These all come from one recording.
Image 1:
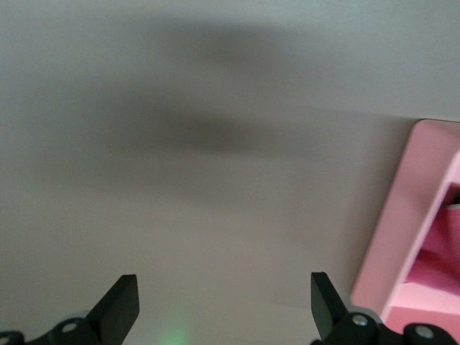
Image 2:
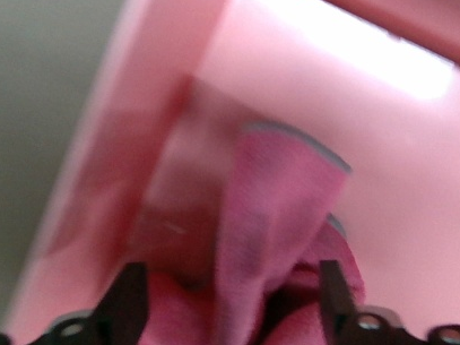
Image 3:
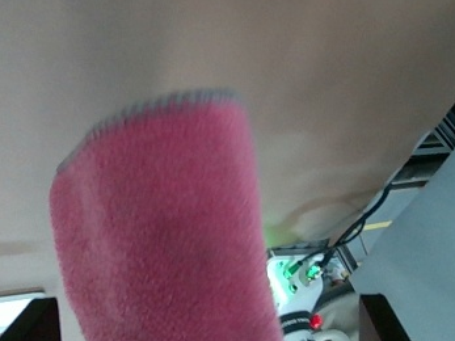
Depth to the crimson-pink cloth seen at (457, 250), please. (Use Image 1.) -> approximately 12.7 inches
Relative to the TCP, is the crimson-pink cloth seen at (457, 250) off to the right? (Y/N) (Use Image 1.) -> Y
